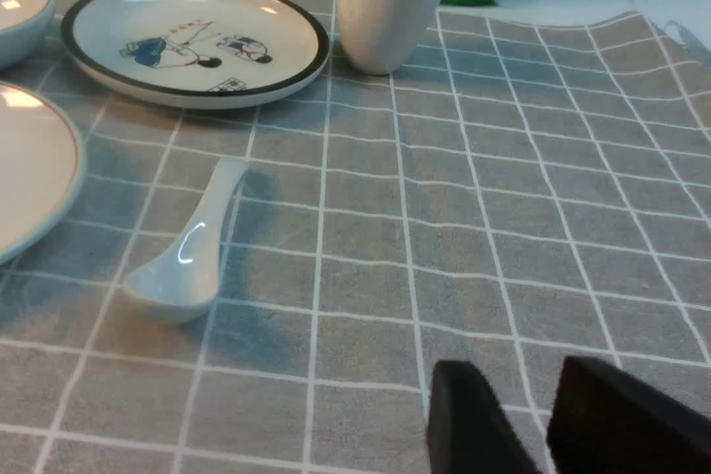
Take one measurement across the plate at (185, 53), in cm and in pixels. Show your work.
Actual size ≈ 17.0 cm
Edge pixels: (70, 54), (327, 54)
Apparent size = 327 − 70 = 257 px
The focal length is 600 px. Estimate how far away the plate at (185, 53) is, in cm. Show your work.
Depth = focal length × actual size ÷ apparent size = 600 × 17.0 ÷ 257 = 39.7 cm
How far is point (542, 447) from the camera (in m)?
0.242
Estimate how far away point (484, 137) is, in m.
0.409
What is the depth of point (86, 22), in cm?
42.3
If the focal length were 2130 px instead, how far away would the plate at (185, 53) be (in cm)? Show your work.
Depth = focal length × actual size ÷ apparent size = 2130 × 17.0 ÷ 257 = 140.9 cm
